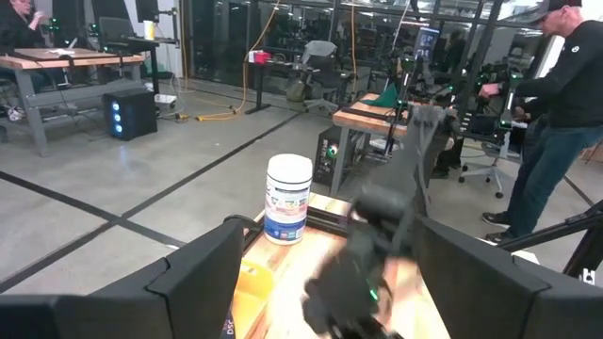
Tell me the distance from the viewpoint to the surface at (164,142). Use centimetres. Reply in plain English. The estimated depth of the surface at (164,142) from the camera is 356.0 cm.
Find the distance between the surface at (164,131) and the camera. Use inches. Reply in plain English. The camera sees the surface at (164,131) at a depth of 152.4 in.
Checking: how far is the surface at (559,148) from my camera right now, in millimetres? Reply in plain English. The surface at (559,148) is at a depth of 1946 mm.
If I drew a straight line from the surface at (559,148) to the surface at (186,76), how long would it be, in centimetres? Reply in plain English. The 3D distance between the surface at (559,148) and the surface at (186,76) comes to 511.9 cm.
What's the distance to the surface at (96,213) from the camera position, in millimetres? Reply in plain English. The estimated depth of the surface at (96,213) from the camera is 2231 mm.
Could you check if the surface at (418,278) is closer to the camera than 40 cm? No
